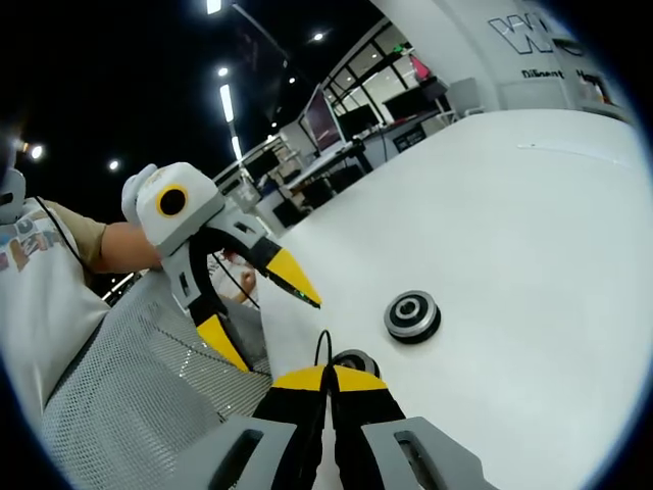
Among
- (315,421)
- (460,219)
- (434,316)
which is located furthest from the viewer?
(460,219)

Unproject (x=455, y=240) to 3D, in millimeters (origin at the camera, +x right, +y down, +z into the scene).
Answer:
(138, -20, 207)

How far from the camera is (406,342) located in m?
0.15

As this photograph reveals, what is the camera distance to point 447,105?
158.6 centimetres

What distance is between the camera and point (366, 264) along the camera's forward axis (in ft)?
0.88

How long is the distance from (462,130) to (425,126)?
1.48 metres

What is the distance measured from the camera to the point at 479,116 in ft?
2.05

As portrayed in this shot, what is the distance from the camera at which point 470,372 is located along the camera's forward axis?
0.10 metres

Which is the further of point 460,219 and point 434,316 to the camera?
point 460,219

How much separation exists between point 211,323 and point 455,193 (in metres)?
0.34

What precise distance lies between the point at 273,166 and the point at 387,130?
6.824 feet

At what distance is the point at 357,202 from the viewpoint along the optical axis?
18.69 inches

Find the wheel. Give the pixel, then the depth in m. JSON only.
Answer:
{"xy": [358, 359], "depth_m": 0.145}

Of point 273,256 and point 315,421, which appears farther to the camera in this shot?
point 273,256

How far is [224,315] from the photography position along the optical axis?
0.15 metres

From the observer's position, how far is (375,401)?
0.222 ft

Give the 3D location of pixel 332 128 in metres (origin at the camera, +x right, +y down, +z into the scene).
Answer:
(0.009, -0.444, 0.639)

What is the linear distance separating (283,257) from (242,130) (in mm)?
4451

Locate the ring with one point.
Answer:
(323,348)
